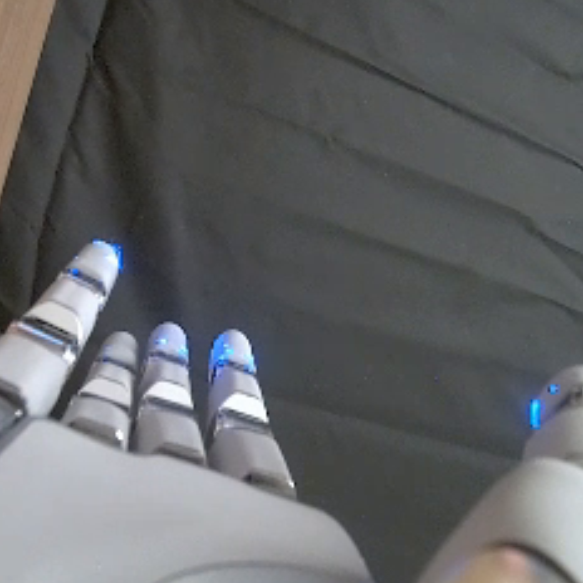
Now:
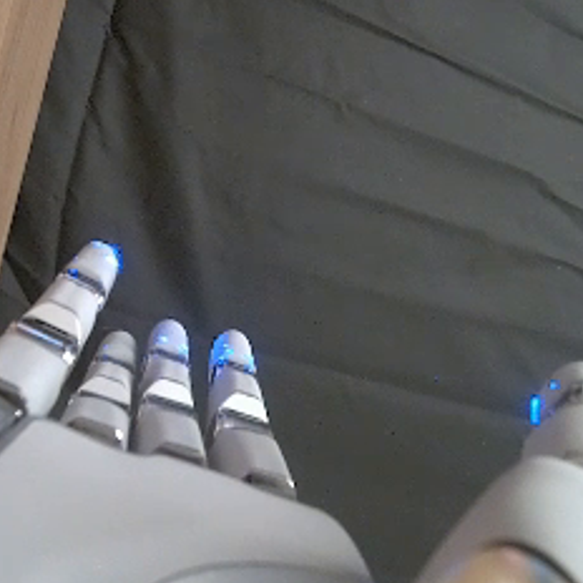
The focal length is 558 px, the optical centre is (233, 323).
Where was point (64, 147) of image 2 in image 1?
[42, 175]
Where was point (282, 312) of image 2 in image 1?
[266, 347]
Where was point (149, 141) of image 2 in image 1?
[131, 171]
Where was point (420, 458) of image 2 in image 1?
[406, 499]
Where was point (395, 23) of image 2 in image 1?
[382, 59]
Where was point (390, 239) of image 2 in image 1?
[376, 275]
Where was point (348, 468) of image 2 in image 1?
[332, 509]
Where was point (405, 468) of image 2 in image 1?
[391, 509]
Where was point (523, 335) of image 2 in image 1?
[511, 373]
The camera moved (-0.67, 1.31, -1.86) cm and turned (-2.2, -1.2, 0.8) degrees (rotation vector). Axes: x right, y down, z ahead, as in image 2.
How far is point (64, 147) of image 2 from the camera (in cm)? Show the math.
Match in image 1: (42, 175)
Lens distortion: small, but non-square pixels can throw off triangulation
Depth by eye ≈ 60.1 cm
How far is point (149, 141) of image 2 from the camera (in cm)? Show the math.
Match in image 1: (131, 171)
Lens distortion: small, but non-square pixels can throw off triangulation
Depth by eye ≈ 61.5 cm
